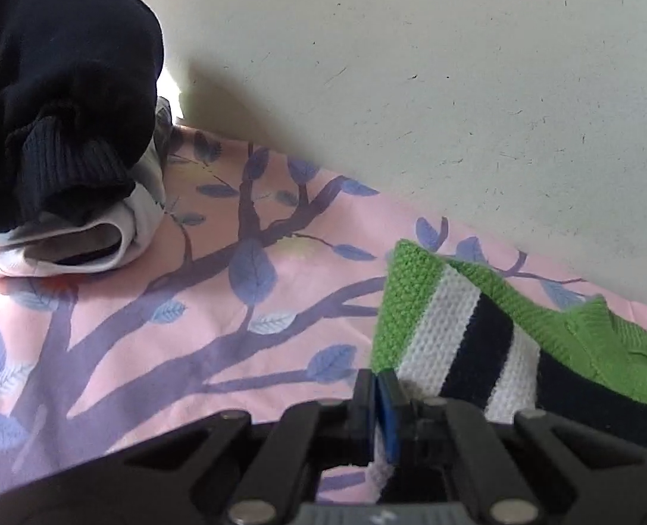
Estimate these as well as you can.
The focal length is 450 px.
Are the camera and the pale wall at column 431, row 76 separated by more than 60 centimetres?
no
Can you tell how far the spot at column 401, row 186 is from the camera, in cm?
About 32.6 centimetres from the camera.
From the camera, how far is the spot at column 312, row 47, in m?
0.292 metres, roughly.
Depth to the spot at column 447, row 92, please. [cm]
It's 28.0 centimetres away.
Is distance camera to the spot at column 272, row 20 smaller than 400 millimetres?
yes
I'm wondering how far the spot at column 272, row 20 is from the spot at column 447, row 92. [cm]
Estimated: 13.8 centimetres.
